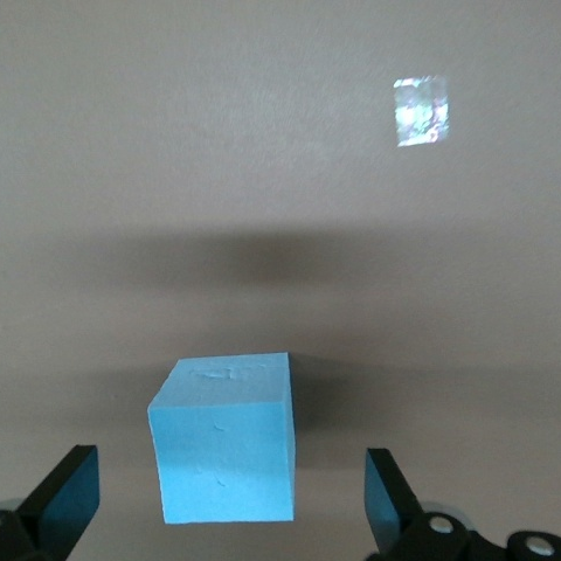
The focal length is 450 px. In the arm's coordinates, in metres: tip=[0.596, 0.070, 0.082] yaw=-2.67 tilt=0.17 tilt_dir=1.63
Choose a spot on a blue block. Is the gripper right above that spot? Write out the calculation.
Blue block: pixel (220, 411)
Spot straight below the gripper: (240, 422)
Offset right in the picture ~ -0.008 m
Offset up in the picture ~ 0.004 m
Picture right, in the arm's axes = (cos(yaw), sin(yaw)) = (cos(-2.67), sin(-2.67)) = (-0.891, -0.454)
Picture up, in the arm's axes = (-sin(yaw), cos(yaw)) = (0.454, -0.891)
Move = offset right * picture right + offset up * picture up = -0.008 * (-0.891, -0.454) + 0.004 * (0.454, -0.891) = (0.009, 0.000) m
New position = tip + move = (0.596, 0.070) + (0.009, 0.000) = (0.605, 0.070) m
Distance to move = sqrt(0.009**2 + 0.000**2) = 0.009 m
Lined up (within 0.02 m)? 0.009 < 0.02, so yes
